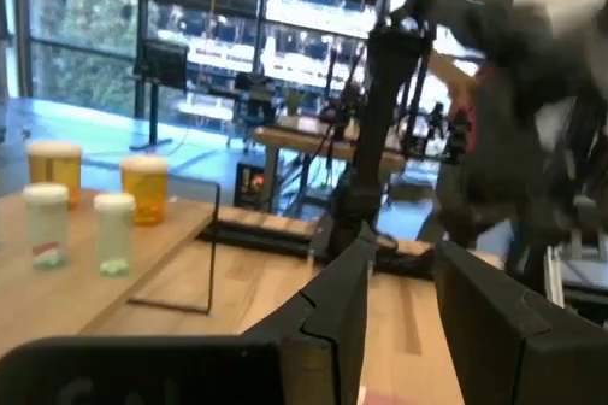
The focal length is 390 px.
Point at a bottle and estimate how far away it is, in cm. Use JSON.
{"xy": [114, 205], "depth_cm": 29.4}
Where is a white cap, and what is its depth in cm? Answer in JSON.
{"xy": [42, 193], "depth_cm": 28.5}
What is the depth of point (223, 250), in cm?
70.2
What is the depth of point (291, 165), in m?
2.880
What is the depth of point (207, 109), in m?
4.060
